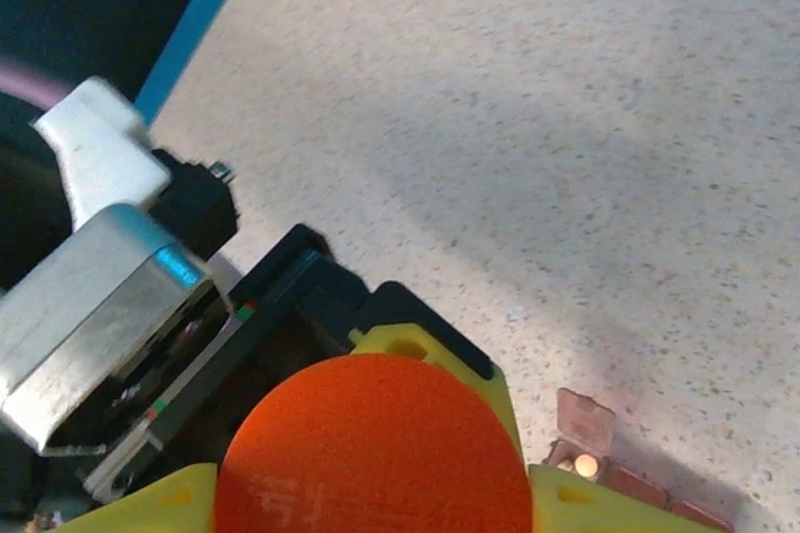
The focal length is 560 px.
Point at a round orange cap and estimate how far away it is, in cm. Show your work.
Location: (372, 496)
Edge pixels: (216, 492), (529, 492)
Apparent size = 529 - 216 = 313 px
Actual size ≈ 4.4 cm
Depth = focal length * actual size / apparent size = 560 * 4.4 / 313 = 7.9 cm
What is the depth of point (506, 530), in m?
0.069
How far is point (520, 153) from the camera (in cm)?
35.7
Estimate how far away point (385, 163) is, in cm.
41.6
